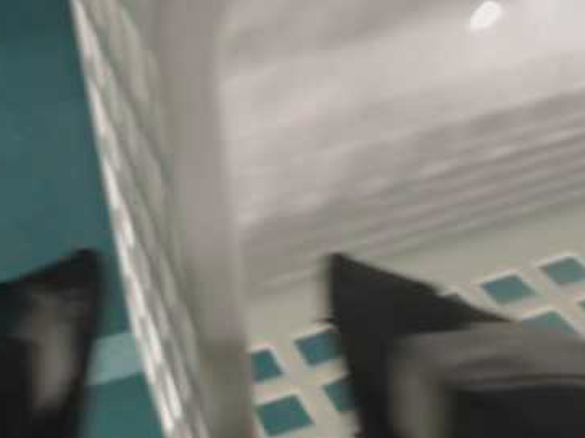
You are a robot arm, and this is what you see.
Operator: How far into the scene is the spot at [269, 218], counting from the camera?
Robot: 22.2 centimetres
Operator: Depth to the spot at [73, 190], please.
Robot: 20.5 centimetres
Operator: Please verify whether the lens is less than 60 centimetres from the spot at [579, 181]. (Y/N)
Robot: Y
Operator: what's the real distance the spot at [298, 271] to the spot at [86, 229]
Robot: 5.0 centimetres
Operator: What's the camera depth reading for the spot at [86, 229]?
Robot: 21.0 centimetres
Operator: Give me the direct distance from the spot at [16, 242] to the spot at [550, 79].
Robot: 12.2 centimetres
